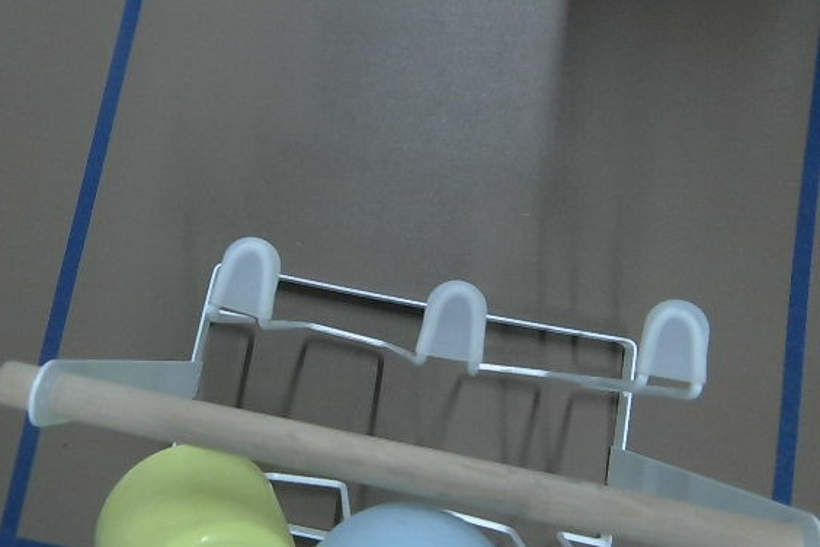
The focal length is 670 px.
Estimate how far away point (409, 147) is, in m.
0.383
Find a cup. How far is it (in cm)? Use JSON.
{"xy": [195, 544], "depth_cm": 20.5}
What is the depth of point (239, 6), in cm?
40.0
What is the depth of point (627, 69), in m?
0.385
